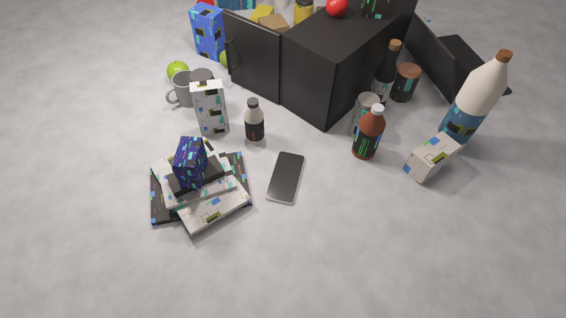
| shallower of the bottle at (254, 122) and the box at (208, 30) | the bottle |
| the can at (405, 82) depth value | 1.019 m |
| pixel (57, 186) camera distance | 0.881 m |
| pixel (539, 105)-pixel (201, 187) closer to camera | pixel (201, 187) |
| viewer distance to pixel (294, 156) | 0.945 m |
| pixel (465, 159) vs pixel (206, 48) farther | pixel (206, 48) |
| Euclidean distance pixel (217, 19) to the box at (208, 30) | 0.047 m |
